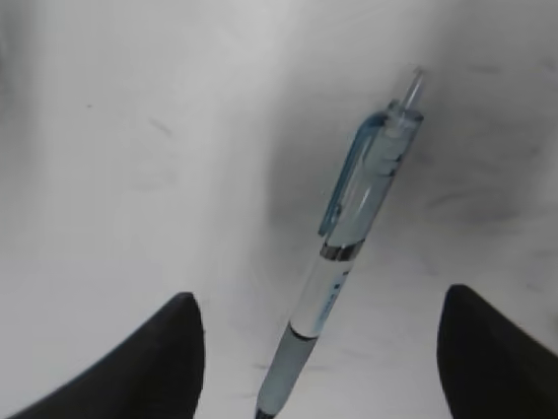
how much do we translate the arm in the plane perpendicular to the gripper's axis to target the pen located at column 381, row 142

Right: 19 mm / up: 34 mm

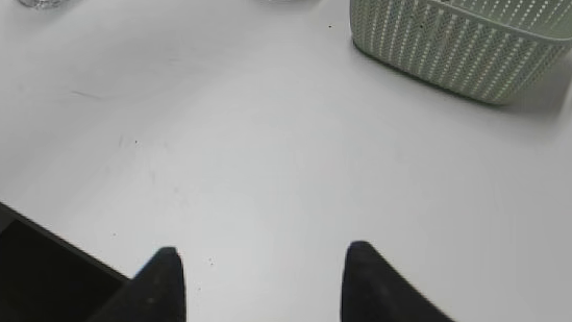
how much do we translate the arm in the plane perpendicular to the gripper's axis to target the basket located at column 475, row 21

Right: 171 mm / up: 19 mm

